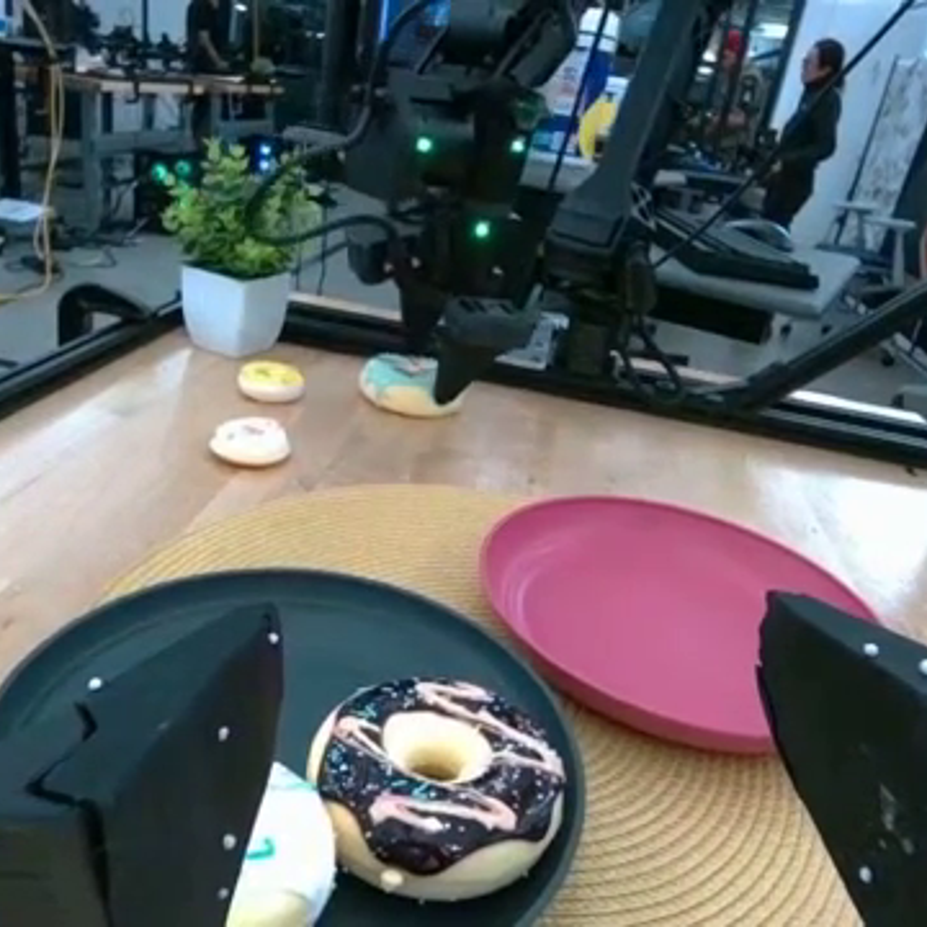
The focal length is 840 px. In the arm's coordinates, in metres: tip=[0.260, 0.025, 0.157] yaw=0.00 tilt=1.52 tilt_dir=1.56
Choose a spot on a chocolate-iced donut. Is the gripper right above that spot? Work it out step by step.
Chocolate-iced donut: pixel (436, 778)
Where the gripper would land: below the image
Gap right in the image: about 0.011 m
Gap up in the image: about 0.116 m
Image right, in the arm's axes = (cos(yaw), sin(yaw)) = (cos(0.00), sin(0.00)) = (1.000, 0.000)
Image up, in the arm's axes = (-sin(yaw), cos(yaw)) = (0.000, 1.000)
Move = gap right * image right + gap up * image up = 0.011 * (1.000, 0.000) + 0.116 * (0.000, 1.000) = (0.011, 0.116) m
Target = tip + move = (0.260, 0.025) + (0.011, 0.116) = (0.271, 0.141) m
Length of the move = sqrt(0.011^2 + 0.116^2) = 0.117 m
Lined up (within 0.02 m)? 0.117 >= 0.02, so no
